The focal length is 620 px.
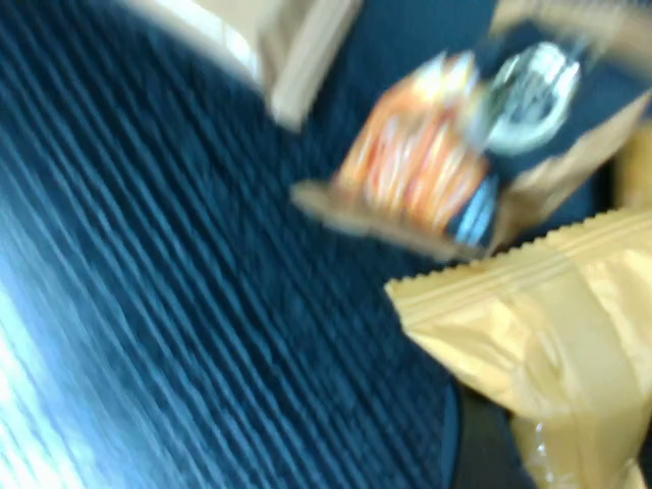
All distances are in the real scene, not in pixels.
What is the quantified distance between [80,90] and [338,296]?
8.7 centimetres

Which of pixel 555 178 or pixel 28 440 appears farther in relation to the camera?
pixel 28 440

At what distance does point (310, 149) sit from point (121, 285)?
0.200 ft

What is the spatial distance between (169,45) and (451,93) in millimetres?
75

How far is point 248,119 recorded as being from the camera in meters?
0.16

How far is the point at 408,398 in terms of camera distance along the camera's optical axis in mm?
163

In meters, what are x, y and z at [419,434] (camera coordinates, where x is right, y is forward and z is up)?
(0.025, 0.163, -0.046)

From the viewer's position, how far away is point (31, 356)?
6.35 inches

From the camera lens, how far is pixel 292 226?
16.3 cm

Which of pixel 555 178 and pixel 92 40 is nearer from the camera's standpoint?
pixel 555 178

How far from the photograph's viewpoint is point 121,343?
0.16 meters

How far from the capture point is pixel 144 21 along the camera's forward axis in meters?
0.16

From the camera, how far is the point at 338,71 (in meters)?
0.16

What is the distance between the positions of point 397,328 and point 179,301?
5.8 centimetres

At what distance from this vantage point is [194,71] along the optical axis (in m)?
0.16

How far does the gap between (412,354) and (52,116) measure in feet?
0.37

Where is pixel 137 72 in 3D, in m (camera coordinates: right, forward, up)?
(-0.049, 0.162, 0.048)

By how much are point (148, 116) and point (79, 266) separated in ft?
0.14

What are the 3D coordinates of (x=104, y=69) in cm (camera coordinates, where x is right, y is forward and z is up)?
(-5.7, 16.3, 4.9)

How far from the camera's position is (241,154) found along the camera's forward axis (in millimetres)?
162
